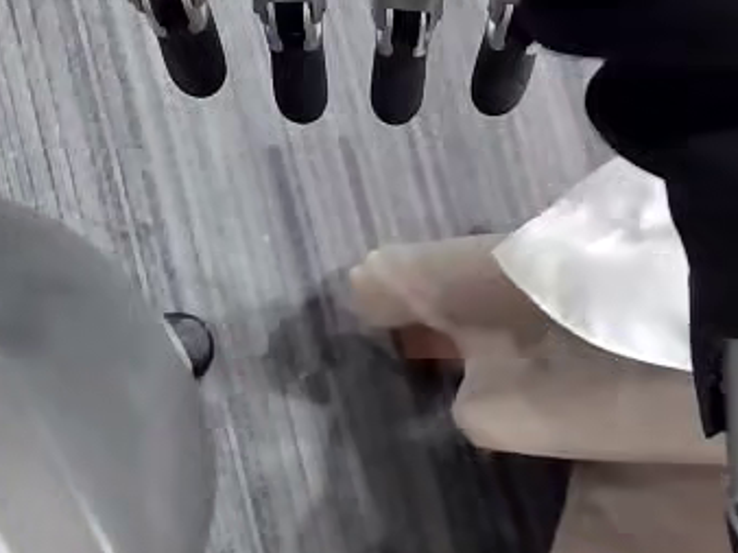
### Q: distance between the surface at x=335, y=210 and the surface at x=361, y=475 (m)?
They're about 0.223m apart.

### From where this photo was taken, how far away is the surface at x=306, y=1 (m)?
That's 0.152m.

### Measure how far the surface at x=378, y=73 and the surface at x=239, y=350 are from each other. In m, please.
It comes to 0.409m.

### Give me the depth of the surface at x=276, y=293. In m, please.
Close to 0.562m.

